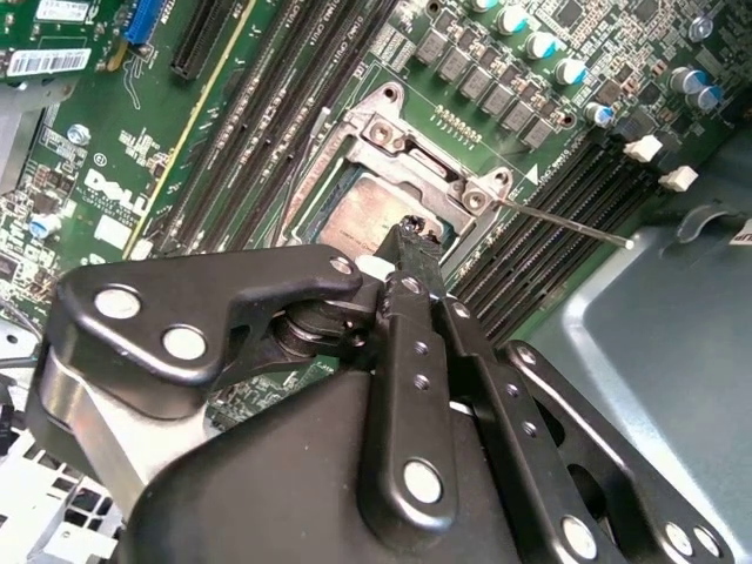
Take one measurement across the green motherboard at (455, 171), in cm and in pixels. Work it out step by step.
Real size ≈ 26.3 cm
Edge pixels: (24, 171), (692, 171)
Apparent size = 692 - 24 = 668 px
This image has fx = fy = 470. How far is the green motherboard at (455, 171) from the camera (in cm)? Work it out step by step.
Distance from the camera = focal length * real size / apparent size = 470 * 26.3 / 668 = 18.5 cm
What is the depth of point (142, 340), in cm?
6.6
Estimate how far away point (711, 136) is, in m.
0.182
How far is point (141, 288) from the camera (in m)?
0.074
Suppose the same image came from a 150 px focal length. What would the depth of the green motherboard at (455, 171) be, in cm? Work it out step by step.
Distance from the camera = focal length * real size / apparent size = 150 * 26.3 / 668 = 5.9 cm
